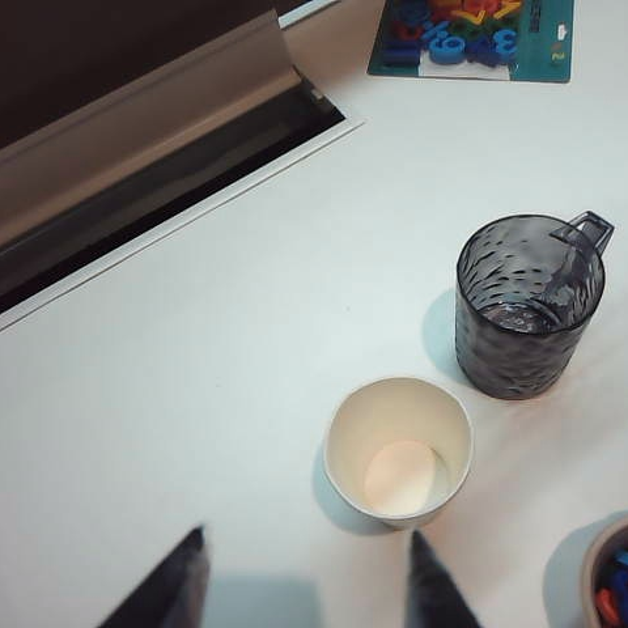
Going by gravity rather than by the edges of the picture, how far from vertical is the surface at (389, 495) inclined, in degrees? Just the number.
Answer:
86
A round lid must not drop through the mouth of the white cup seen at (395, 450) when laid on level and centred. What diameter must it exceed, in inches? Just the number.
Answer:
2.7
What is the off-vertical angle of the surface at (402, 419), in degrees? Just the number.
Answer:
6
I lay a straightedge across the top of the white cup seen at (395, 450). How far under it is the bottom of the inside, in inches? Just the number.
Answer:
3.1
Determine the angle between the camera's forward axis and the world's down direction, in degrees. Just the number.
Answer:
31
